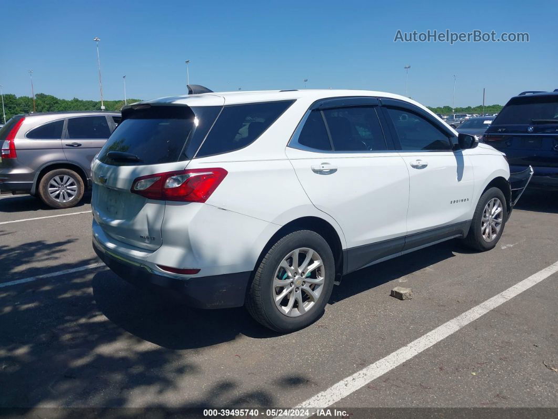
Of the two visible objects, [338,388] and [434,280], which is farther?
[434,280]

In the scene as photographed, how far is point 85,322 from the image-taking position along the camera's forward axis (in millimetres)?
3984

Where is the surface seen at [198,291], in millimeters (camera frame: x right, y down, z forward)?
(-545, 550, 3230)

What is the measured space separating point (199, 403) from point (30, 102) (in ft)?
266

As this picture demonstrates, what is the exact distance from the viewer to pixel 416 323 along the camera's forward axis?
3.93 metres

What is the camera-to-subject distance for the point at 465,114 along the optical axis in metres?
50.0

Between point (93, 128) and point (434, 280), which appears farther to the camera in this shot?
point (93, 128)

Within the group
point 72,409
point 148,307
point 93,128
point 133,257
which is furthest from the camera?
point 93,128

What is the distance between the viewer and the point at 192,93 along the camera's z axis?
14.1 ft

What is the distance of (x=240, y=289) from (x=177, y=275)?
457 millimetres

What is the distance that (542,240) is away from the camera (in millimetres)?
6328

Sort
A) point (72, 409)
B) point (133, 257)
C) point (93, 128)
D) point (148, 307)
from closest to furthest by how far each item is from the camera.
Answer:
point (72, 409) < point (133, 257) < point (148, 307) < point (93, 128)

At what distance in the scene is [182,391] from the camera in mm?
3006

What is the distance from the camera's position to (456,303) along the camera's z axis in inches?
169

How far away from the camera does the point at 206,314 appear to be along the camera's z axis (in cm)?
415

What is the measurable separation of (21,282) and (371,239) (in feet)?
11.6

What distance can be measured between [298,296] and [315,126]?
138cm

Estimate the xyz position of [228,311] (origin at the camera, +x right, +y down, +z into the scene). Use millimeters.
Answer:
(-449, 902, 4234)

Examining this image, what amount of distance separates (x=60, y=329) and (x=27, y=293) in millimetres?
988

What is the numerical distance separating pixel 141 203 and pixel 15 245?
385 cm

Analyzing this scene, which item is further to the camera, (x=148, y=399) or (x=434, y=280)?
(x=434, y=280)

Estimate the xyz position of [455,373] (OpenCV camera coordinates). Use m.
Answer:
(1.17, 1.08, 3.18)

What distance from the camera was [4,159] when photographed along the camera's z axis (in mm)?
8422
